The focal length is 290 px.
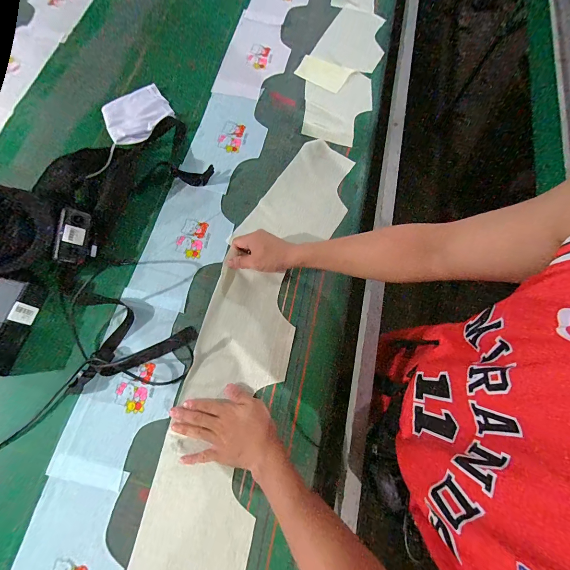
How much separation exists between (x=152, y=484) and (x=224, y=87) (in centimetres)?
82.5

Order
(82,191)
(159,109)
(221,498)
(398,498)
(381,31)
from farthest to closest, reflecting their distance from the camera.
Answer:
(381,31)
(159,109)
(82,191)
(221,498)
(398,498)

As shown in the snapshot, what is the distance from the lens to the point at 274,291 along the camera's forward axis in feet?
1.839

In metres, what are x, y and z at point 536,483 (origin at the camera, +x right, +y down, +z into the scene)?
(0.172, 0.136, 0.200)

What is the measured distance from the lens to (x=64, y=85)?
2.322 feet

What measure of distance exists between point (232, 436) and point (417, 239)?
0.404 metres

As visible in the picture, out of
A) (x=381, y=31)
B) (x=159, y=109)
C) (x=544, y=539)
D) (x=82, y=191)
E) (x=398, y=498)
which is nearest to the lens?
(x=544, y=539)

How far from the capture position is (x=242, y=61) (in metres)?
0.734

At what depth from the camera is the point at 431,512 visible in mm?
287

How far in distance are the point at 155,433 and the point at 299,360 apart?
26.4 cm

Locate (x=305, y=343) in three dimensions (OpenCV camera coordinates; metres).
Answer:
(0.038, 0.109, 0.543)

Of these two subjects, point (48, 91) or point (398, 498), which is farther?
point (48, 91)

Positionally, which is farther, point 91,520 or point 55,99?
point 55,99

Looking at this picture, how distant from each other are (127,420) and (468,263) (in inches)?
22.09

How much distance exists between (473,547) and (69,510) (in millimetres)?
529

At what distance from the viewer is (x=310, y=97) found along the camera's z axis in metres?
0.694

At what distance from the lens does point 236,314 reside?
0.547 m

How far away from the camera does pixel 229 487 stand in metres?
0.456

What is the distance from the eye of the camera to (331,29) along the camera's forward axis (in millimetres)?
697

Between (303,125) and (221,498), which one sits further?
(303,125)

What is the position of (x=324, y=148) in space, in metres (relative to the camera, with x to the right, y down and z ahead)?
(0.088, -0.303, 0.652)

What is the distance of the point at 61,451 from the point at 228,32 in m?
1.106

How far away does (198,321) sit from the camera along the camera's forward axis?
0.543 m
